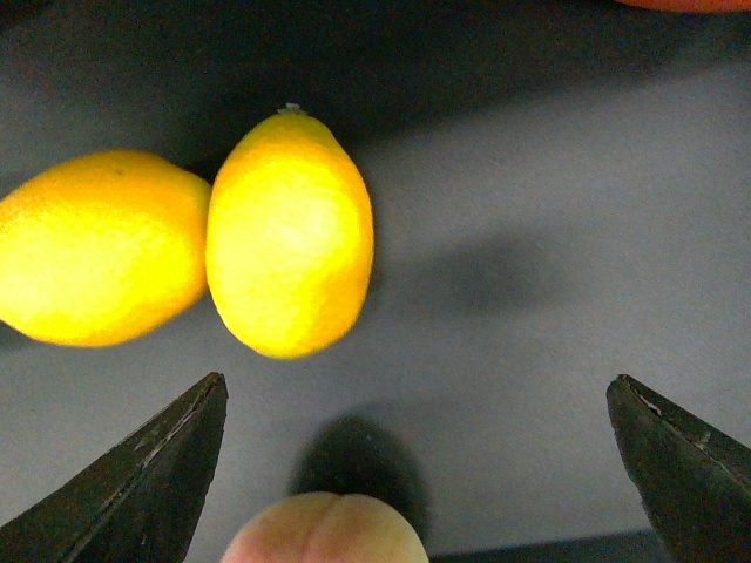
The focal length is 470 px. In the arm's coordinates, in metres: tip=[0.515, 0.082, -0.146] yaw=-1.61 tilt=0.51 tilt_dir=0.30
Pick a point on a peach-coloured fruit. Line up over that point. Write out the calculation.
Peach-coloured fruit: at (323, 529)
Spot straight below the gripper: (434, 335)
Offset right in the image ≈ -0.035 m
Offset up in the image ≈ -0.064 m
Image right, in the arm's axes = (cos(yaw), sin(yaw)) = (cos(-1.61), sin(-1.61)) = (-0.039, -0.999)
Image up, in the arm's axes = (-sin(yaw), cos(yaw)) = (0.999, -0.039)
Move = offset right · image right + offset up · image up = -0.035 · (-0.039, -0.999) + (-0.064) · (0.999, -0.039) = (-0.063, 0.037) m
New position = tip + move = (0.515, 0.082) + (-0.063, 0.037) = (0.452, 0.119) m
Length of the move = √((-0.063)² + 0.037²) = 0.073 m
Already lined up (within 0.02 m)? 0.073 ≥ 0.02, so no
